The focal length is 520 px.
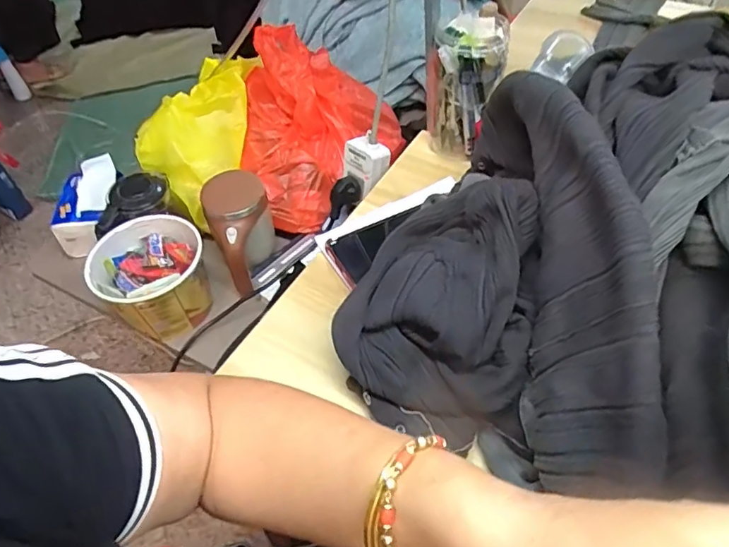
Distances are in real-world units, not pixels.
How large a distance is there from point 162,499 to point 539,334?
269 mm

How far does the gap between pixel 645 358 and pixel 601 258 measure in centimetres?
7.0

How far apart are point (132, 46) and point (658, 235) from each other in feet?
7.589

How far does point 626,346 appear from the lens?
323mm

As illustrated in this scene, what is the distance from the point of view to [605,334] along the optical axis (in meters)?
0.337

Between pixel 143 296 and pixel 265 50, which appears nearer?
pixel 143 296

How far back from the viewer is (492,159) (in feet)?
1.800

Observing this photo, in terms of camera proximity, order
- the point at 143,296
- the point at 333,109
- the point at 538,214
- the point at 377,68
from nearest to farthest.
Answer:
the point at 538,214 → the point at 143,296 → the point at 333,109 → the point at 377,68

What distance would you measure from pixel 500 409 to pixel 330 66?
59.3cm

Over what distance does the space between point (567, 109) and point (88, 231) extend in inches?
27.47

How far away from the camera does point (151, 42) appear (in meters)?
2.150

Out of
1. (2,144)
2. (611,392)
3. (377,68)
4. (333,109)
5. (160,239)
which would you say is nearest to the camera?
(611,392)

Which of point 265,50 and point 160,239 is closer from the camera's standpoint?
point 160,239

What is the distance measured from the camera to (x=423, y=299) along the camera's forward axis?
1.313 feet

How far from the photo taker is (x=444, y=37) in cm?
59.2

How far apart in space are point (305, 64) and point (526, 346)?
0.568 m

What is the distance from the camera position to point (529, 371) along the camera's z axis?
39.4 centimetres

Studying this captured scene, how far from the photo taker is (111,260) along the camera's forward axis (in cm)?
71.5

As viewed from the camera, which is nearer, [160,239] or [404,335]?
[404,335]

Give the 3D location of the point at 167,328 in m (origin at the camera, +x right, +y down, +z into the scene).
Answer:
(-0.267, 0.075, 0.705)

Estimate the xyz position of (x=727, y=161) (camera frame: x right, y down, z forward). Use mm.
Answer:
(248, -76, 365)

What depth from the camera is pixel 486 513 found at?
18.9 cm

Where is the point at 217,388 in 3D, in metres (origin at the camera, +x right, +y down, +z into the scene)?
(-0.091, 0.071, 0.320)
